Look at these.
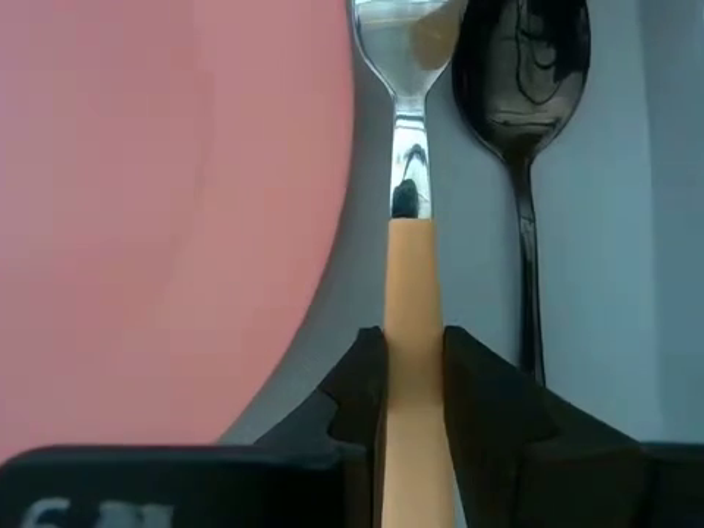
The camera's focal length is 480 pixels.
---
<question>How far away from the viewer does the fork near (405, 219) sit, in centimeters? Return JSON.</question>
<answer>{"value_cm": 10.2}</answer>
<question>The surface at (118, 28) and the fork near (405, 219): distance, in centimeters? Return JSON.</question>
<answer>{"value_cm": 10.2}</answer>
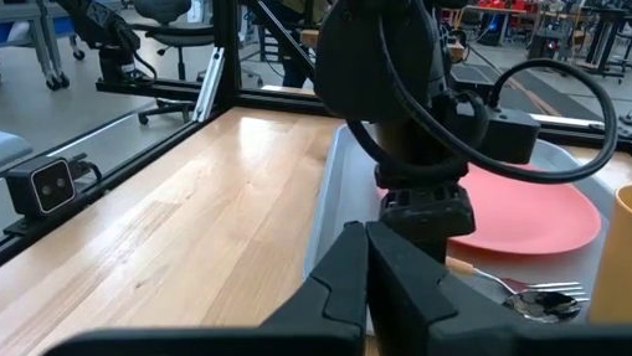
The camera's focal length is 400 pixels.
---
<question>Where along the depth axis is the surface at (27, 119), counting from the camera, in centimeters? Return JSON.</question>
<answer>{"value_cm": 294.2}</answer>
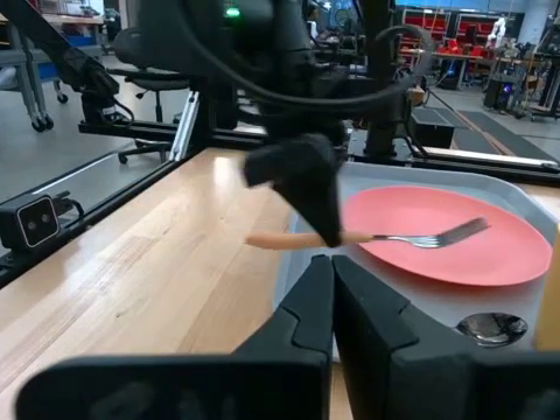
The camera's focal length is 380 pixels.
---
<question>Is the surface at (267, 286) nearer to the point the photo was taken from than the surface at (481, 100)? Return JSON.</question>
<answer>{"value": true}</answer>
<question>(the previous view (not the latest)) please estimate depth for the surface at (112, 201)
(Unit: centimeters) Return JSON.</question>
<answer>{"value_cm": 44.2}</answer>
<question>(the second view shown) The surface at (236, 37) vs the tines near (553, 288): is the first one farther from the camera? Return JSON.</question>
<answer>{"value": true}</answer>
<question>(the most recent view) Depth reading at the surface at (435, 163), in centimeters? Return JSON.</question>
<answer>{"value_cm": 73.1}</answer>
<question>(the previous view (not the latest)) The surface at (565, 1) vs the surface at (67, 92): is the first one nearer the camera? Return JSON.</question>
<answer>{"value": false}</answer>
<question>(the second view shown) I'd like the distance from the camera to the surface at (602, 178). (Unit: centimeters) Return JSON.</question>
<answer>{"value_cm": 57.6}</answer>
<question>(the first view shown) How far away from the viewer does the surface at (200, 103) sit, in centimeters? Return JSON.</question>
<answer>{"value_cm": 13.5}</answer>
